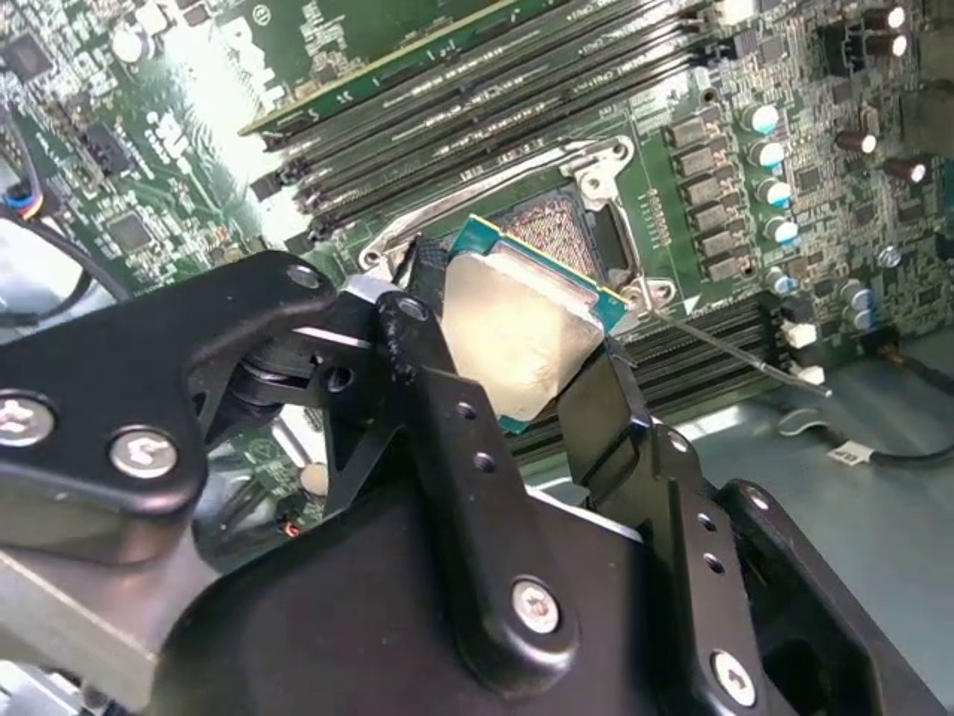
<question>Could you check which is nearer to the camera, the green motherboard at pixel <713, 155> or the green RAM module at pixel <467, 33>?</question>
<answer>green RAM module</answer>
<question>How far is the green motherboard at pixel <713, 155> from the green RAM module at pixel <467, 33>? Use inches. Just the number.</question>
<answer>3.7</answer>
